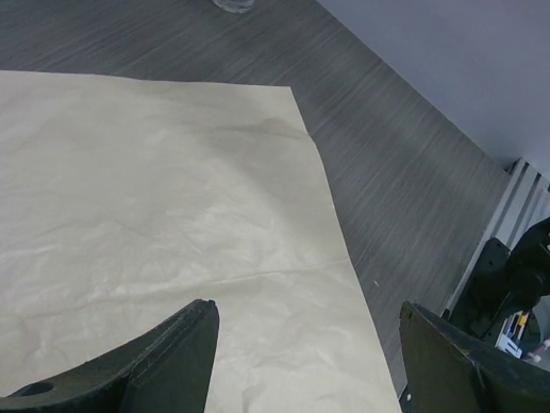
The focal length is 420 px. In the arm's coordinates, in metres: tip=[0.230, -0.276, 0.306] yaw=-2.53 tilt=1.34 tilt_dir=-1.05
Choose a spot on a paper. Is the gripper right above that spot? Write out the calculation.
Paper: pixel (132, 199)
Where the gripper would land: (199, 401)
Gap right in the image ≈ -0.092 m
Gap up in the image ≈ 0.198 m
Image right, in the arm's axes = (cos(yaw), sin(yaw)) = (cos(-2.53), sin(-2.53)) = (-0.819, -0.574)
Image up, in the arm's axes = (-sin(yaw), cos(yaw)) = (0.574, -0.819)
Move = gap right × image right + gap up × image up = -0.092 × (-0.819, -0.574) + 0.198 × (0.574, -0.819) = (0.189, -0.109) m
New position = tip + move = (0.230, -0.276) + (0.189, -0.109) = (0.419, -0.385) m
Distance to move = √(0.189² + (-0.109)²) = 0.218 m
Lined up (within 0.02 m)? 0.218 ≥ 0.02, so no
